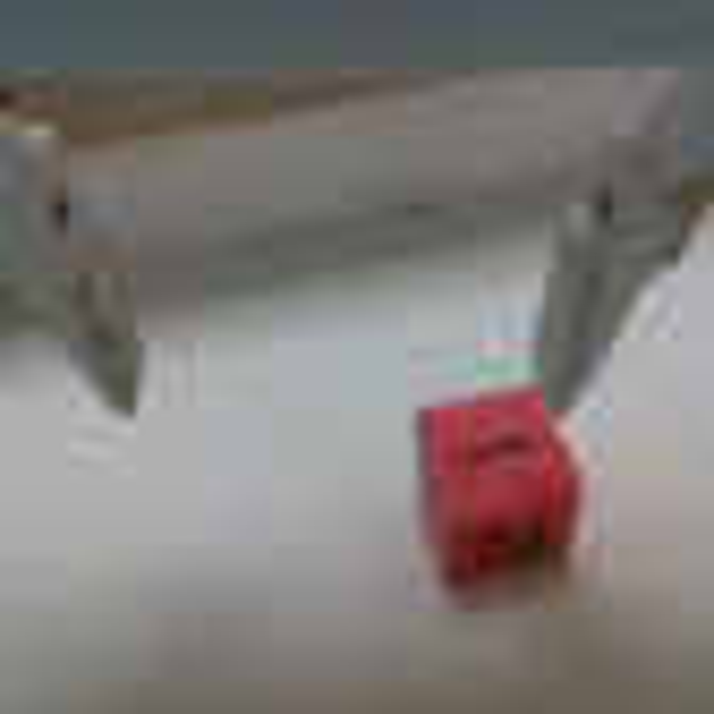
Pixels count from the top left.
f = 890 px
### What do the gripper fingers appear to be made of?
They appear to be made of plastic.

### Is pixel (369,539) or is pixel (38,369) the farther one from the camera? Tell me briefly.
Pixel (38,369), it's more distant.

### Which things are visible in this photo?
A red cube with dark markings, two pale gripper fingers, and a white surface with a raised edge are visible.

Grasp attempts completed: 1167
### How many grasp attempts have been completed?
1167 grasp attempts.

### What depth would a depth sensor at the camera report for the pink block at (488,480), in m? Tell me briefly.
It's roughly 0.217 m from the lens.

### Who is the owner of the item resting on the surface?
The photo does not show who owns it.

